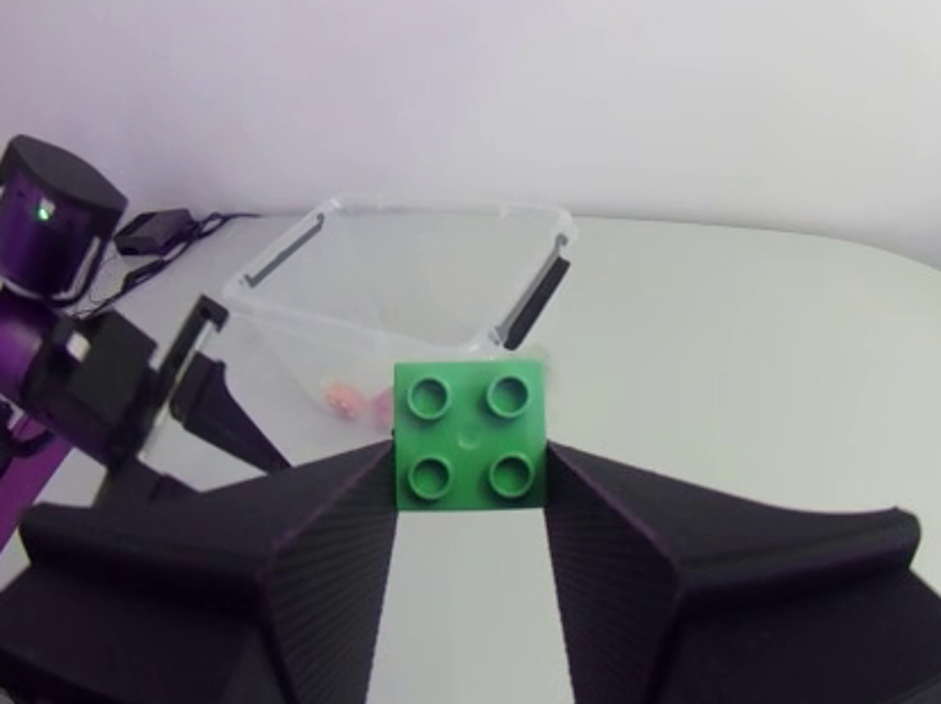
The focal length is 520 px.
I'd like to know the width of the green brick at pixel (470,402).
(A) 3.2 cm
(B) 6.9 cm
(A) 3.2 cm
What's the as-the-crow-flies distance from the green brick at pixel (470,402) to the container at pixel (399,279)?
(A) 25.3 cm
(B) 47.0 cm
(B) 47.0 cm
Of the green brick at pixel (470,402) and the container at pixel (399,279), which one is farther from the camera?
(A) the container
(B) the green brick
(A) the container
